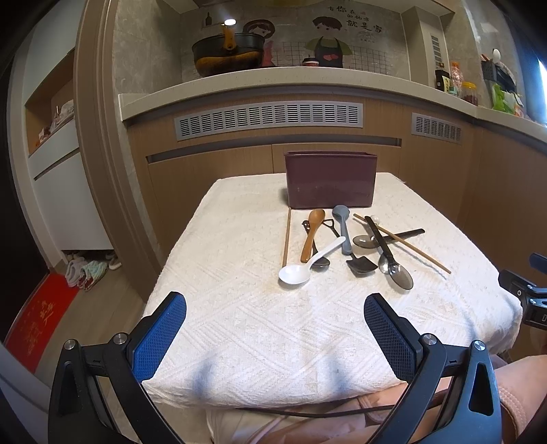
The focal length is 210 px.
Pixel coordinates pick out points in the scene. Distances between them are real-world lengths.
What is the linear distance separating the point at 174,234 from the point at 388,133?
872 mm

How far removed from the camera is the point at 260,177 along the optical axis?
617 millimetres

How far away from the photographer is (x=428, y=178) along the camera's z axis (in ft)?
2.062

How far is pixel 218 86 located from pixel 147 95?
0.245 m

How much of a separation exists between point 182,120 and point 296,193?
18.11 inches

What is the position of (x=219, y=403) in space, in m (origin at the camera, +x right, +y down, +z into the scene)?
(-0.048, 0.150, 0.133)

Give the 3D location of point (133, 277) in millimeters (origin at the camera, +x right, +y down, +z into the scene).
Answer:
(-603, 199, 742)

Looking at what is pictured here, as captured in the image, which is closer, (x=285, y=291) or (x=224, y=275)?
(x=285, y=291)

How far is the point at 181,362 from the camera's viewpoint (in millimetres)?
161

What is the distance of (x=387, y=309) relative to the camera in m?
0.086

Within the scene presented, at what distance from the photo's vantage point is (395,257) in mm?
272

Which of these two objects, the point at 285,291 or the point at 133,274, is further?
the point at 133,274

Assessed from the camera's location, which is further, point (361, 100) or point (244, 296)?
point (361, 100)

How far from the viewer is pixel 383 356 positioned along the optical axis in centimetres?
15.3

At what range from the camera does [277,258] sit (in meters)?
0.295

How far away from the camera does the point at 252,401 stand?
13.3 cm

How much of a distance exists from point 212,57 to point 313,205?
69.4 centimetres
